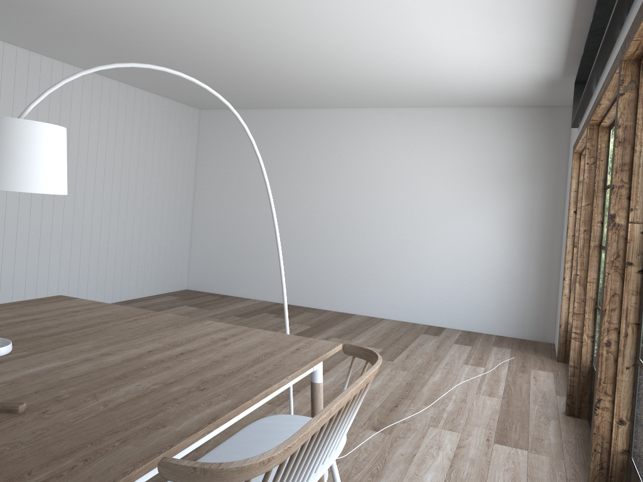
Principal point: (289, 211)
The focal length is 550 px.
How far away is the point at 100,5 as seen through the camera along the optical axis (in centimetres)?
425

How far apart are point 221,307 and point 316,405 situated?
16.1ft

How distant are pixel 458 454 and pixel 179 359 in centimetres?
199

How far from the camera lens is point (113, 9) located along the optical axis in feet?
14.2

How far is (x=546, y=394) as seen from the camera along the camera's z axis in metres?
4.61

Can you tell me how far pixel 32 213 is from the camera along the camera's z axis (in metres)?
5.97

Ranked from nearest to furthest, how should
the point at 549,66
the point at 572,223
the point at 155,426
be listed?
the point at 155,426, the point at 549,66, the point at 572,223

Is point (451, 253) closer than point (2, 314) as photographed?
No

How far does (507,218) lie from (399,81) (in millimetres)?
2284

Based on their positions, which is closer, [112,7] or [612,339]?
[612,339]

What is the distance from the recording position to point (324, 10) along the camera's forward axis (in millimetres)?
4026

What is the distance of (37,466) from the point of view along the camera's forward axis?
4.28 ft

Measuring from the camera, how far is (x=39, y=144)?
88.1 inches

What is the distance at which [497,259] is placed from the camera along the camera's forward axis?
272 inches

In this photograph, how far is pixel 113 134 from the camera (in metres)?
7.02

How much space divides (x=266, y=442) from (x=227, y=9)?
313cm

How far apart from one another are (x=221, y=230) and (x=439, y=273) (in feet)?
10.9

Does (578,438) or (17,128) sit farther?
(578,438)

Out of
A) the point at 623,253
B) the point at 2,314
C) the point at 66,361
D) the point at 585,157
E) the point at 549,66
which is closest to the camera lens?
the point at 66,361

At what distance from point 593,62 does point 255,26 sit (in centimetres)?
280

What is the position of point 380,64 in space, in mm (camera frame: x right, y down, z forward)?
(877, -1423, 5392)

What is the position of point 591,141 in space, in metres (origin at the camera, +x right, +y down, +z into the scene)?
(2.23, -0.52, 4.11)

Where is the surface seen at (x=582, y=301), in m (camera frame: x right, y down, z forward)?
(2.17, 0.67, 4.11)
